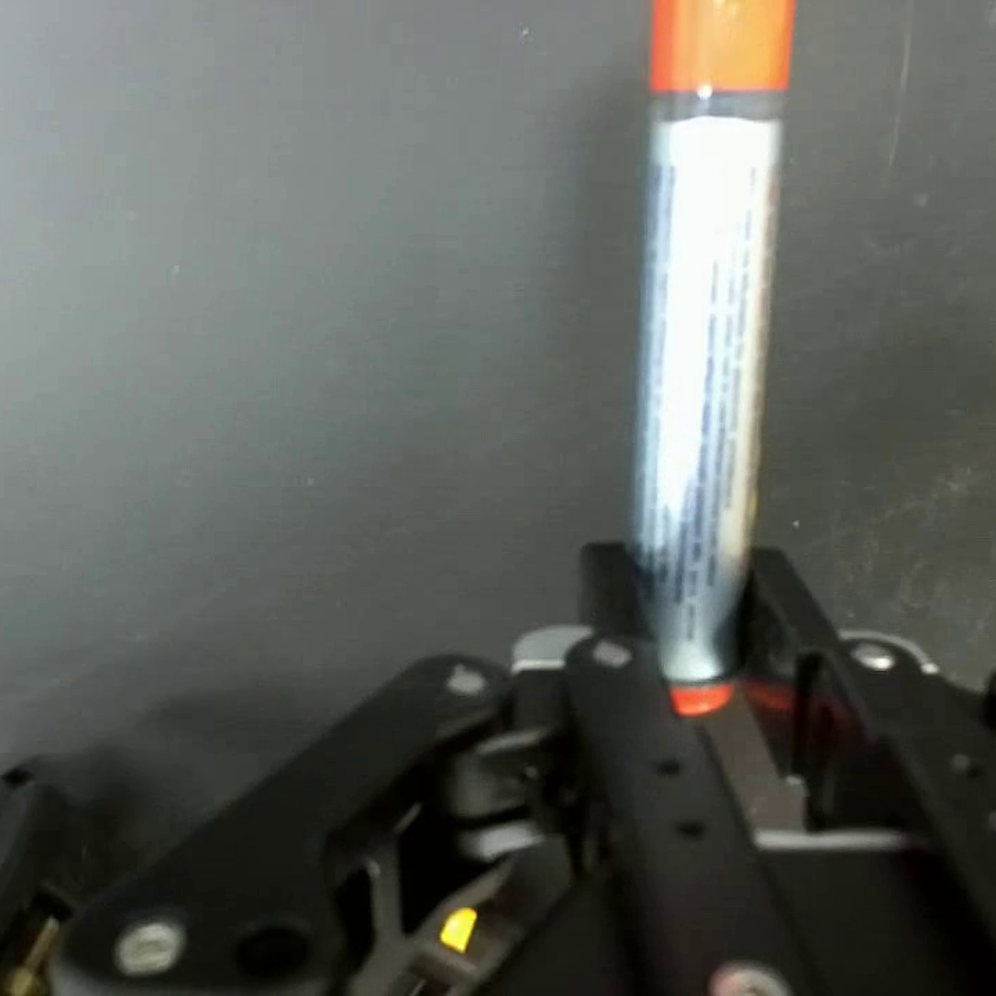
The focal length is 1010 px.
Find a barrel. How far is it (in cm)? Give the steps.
Position in the image: (707, 374)
Endpoints: (640, 353), (766, 358)
Apparent size = √((766 − 640)² + (358 − 353)²) = 126 px
Physical size ≈ 1.9 cm
Distance from the camera = focal length × physical size ÷ apparent size = 1010 × 1.9 ÷ 126 = 15.2 cm
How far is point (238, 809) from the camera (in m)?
0.098
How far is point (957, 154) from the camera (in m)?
0.228
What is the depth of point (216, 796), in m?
0.298
